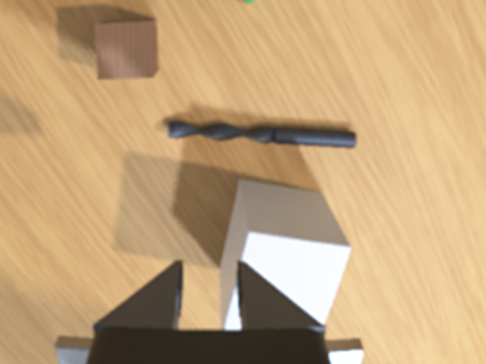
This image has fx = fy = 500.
the box at column 283, row 247 range from camera: 227 millimetres
camera depth of the block at column 127, row 49: 229 millimetres
nearest to cam (the spot at pixel column 381, row 166|the spot at pixel column 108, row 49): the spot at pixel column 108, row 49
the spot at pixel column 52, row 244 distance from viewpoint: 295 millimetres
depth to the spot at pixel column 241, row 142: 278 millimetres
